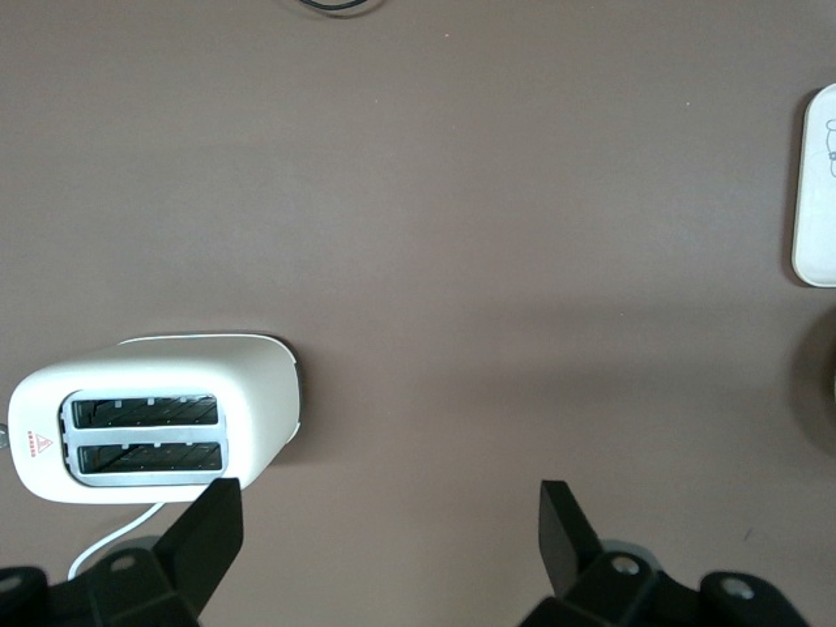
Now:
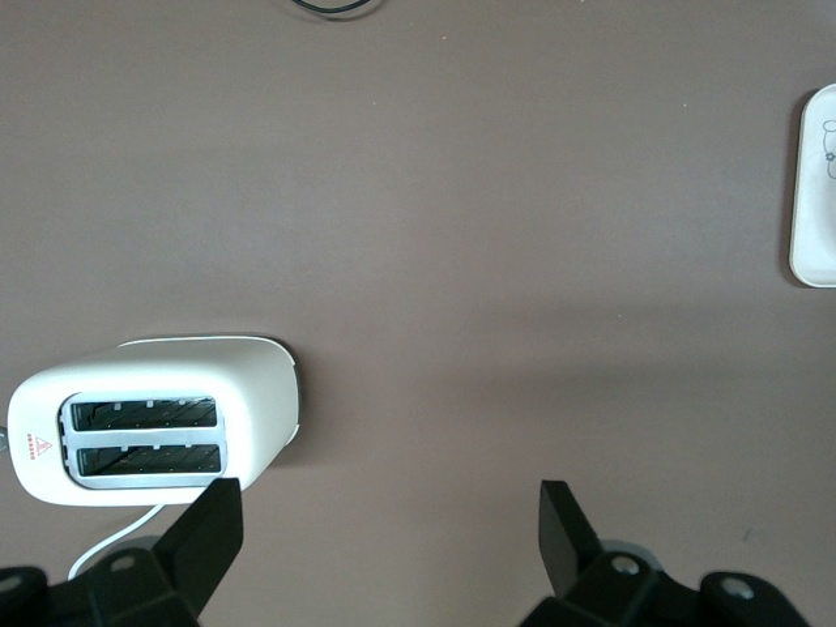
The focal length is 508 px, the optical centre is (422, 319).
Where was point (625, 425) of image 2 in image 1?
[626, 424]
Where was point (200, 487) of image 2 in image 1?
[201, 486]
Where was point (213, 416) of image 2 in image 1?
[214, 414]
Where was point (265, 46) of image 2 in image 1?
[267, 43]
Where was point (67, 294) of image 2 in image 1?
[67, 291]
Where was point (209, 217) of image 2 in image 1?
[210, 214]
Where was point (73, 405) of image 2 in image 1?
[74, 402]
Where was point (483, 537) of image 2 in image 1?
[484, 536]
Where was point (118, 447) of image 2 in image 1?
[118, 445]
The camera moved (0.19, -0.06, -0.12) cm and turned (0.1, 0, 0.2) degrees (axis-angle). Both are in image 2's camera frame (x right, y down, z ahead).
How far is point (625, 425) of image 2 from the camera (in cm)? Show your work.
In image 1: (626, 424)
Lens distortion: small
Corrected for the turn = (626, 424) rotated by (-0.1, 0, -0.2) degrees = (626, 424)
Parallax in x = 626 - 625 = 1 px, too small to triangulate
Depth by eye ~ 59.2 cm
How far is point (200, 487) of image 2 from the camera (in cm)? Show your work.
In image 1: (201, 486)
Lens distortion: small
Corrected for the turn = (201, 486) rotated by (-0.1, 0, -0.2) degrees = (201, 488)
Parallax in x = 201 - 200 = 1 px, too small to triangulate
Depth by eye ~ 44.4 cm
